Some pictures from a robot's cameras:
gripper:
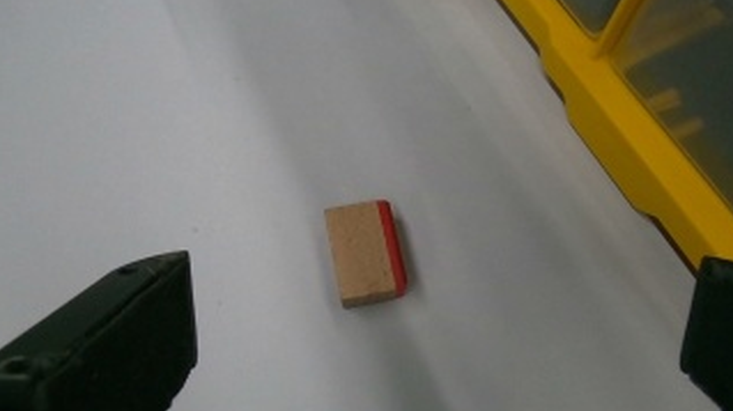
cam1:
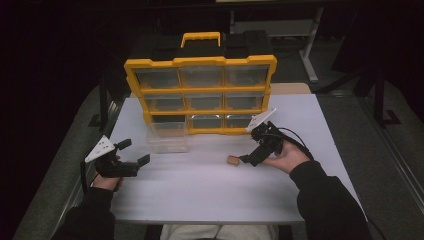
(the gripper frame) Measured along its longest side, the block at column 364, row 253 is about four centimetres.
